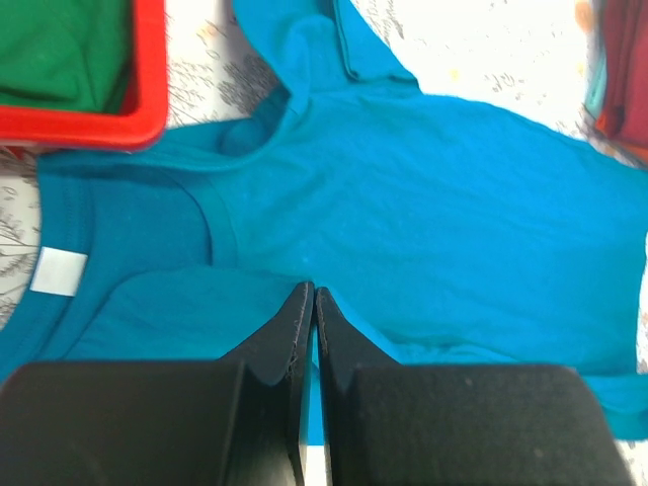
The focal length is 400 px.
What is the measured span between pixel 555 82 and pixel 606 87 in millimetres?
68

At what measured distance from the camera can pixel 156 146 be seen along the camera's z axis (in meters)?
0.24

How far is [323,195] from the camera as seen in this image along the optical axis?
305mm

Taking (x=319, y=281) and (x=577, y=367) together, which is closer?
(x=319, y=281)

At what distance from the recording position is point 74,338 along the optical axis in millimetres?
233

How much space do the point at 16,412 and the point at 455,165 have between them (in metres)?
0.38

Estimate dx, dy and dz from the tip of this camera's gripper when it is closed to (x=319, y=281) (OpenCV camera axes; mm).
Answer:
(4, 9, 153)

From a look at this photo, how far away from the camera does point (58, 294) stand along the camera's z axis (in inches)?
9.02

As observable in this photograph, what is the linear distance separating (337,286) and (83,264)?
0.17m

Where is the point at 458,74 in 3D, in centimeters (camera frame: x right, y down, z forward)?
(13.5, -16.4, 37.4)

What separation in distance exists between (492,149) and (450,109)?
0.06 meters

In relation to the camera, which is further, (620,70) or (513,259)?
(620,70)

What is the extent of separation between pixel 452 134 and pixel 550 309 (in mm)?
214

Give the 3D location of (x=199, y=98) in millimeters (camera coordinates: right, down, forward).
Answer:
(-80, -102, 272)

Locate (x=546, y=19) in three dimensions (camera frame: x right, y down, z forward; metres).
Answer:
(0.254, -0.251, 0.433)

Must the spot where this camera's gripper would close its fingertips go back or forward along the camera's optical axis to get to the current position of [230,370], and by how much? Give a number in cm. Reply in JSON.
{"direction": "back", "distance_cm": 11.6}

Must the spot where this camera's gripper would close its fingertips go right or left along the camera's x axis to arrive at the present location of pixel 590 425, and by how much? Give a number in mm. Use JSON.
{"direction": "right", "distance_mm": 22}

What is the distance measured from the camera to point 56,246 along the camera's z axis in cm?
23.1

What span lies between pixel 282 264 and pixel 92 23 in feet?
0.62

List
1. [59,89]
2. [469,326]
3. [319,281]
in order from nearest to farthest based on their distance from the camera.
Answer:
[59,89]
[319,281]
[469,326]

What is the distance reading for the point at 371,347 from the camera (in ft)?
0.29

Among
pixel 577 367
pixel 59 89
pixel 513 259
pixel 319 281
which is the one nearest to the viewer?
pixel 59 89

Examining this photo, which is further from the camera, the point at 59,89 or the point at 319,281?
the point at 319,281

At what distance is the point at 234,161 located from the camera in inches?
8.92

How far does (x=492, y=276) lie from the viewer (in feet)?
1.24

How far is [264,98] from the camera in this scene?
0.899 feet

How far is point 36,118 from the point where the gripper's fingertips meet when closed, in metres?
0.14
